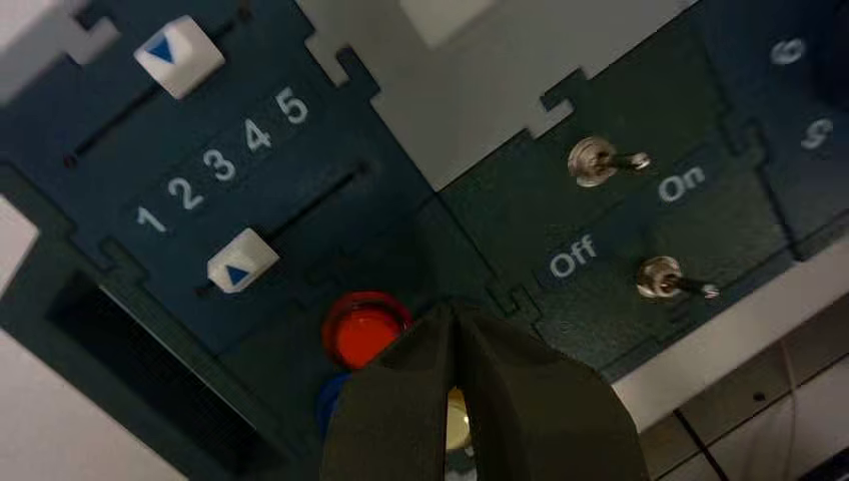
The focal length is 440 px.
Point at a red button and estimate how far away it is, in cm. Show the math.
Pixel: (363, 330)
Edges: (329, 353), (392, 295)
Span in pixels = √((392 − 329)² + (353 − 295)²) = 86 px
Real span ≈ 3.1 cm
Depth = focal length × real span ÷ span in pixels = 440 × 3.1 ÷ 86 = 15.9 cm
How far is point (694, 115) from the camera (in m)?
0.150
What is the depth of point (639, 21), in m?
0.140
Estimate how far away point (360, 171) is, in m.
0.145
